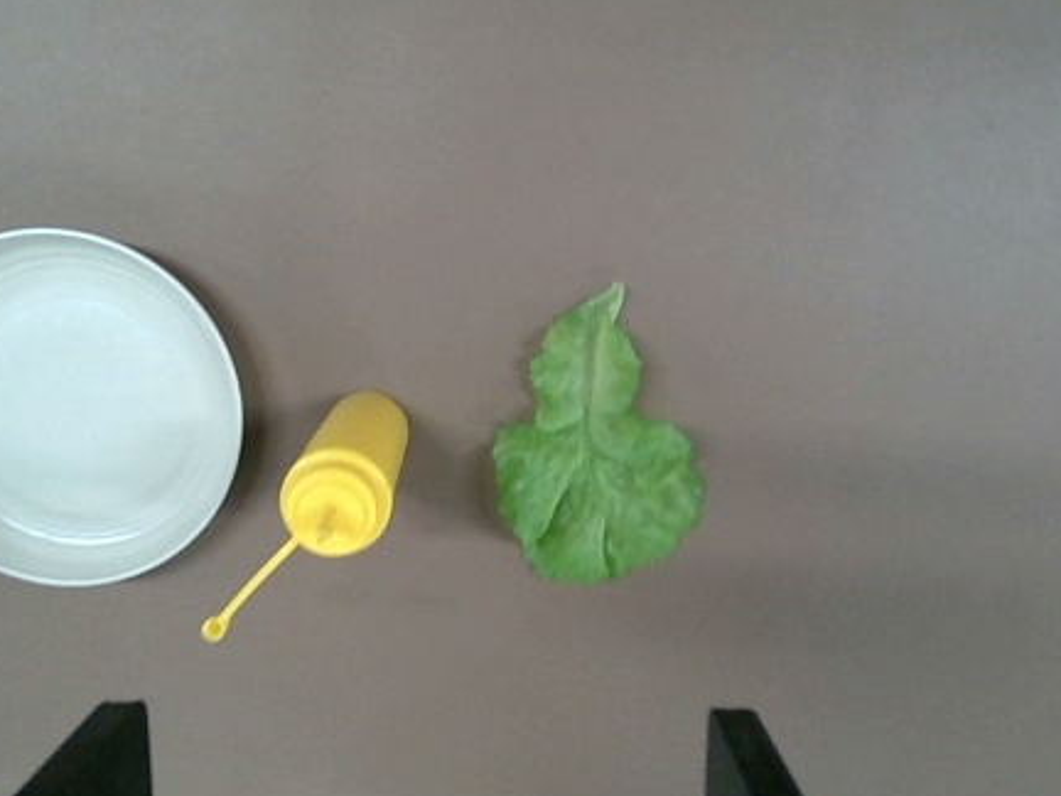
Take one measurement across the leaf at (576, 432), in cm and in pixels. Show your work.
Actual size ≈ 14.0 cm
Opposite edges: (540, 350), (636, 568)
Size in the image = √((636 - 540)² + (568 - 350)²) = 238 px
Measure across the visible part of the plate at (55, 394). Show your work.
Actual size ≈ 19.8 cm
Opposite edges: (58, 229), (58, 583)
Size in the image = 583 - 229 = 354 px
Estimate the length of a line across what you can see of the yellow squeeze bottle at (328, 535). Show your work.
Actual size ≈ 3.7 cm
Opposite edges: (281, 509), (358, 552)
Size in the image = √((358 - 281)² + (552 - 509)²) = 88 px
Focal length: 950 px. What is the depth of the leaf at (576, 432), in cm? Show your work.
Depth = focal length · actual size / size in the image = 950 · 14.0 / 238 = 55.9 cm
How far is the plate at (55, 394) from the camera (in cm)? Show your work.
Depth = focal length · actual size / size in the image = 950 · 19.8 / 354 = 53.1 cm
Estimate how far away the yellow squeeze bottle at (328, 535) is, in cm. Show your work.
Depth = focal length · actual size / size in the image = 950 · 3.7 / 88 = 39.9 cm
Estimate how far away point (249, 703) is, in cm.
57.4
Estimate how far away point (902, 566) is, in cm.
56.3
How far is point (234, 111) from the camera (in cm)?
51.0
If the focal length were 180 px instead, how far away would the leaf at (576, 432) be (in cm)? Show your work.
Depth = focal length · actual size / size in the image = 180 · 14.0 / 238 = 10.6 cm
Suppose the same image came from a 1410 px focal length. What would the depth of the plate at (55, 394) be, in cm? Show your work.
Depth = focal length · actual size / size in the image = 1410 · 19.8 / 354 = 78.9 cm
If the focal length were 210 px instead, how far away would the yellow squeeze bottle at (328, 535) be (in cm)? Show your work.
Depth = focal length · actual size / size in the image = 210 · 3.7 / 88 = 8.8 cm
